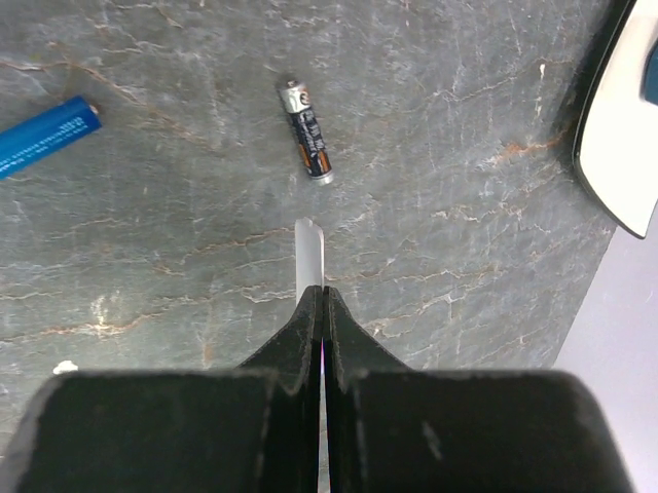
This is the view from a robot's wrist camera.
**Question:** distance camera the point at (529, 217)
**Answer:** 0.295 metres

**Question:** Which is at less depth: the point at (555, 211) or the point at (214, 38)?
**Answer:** the point at (214, 38)

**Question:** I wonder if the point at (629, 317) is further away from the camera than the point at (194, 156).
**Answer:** yes

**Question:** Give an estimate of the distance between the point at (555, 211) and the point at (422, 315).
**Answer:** 0.149 metres

